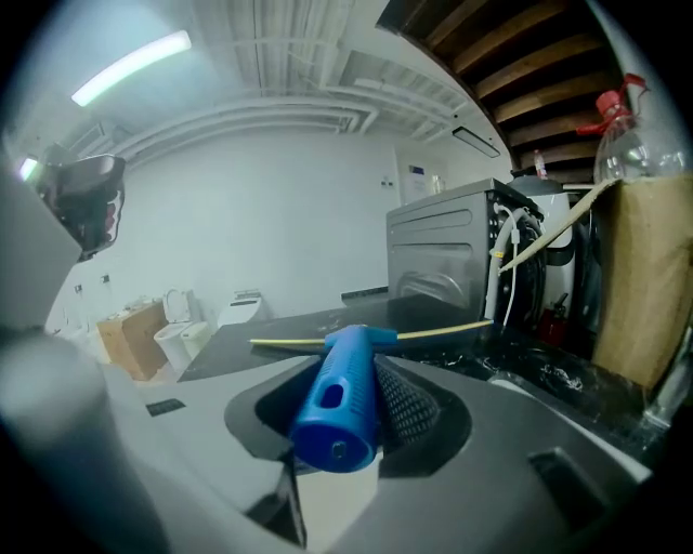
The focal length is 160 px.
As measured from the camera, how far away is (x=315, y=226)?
73.60 inches

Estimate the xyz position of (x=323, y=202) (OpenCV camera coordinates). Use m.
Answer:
(-0.293, -0.875, 1.846)

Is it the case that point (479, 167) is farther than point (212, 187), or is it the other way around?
point (479, 167)

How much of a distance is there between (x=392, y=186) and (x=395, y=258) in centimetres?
182.0

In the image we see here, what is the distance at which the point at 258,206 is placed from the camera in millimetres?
1632

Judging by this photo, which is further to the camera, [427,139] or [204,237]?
[427,139]

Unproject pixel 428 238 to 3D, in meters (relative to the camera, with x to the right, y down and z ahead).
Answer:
(0.281, -0.130, 0.528)

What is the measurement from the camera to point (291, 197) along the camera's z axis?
5.672 feet

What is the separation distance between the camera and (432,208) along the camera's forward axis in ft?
1.602

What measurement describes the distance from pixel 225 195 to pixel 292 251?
1.039 metres

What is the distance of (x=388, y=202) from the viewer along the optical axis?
6.871ft

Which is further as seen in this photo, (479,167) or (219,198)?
(479,167)

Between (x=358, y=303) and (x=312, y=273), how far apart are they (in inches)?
26.71

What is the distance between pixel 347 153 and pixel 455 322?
2293mm

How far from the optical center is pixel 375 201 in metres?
2.039

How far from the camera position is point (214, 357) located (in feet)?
0.624

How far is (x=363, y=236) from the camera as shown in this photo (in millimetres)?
2069
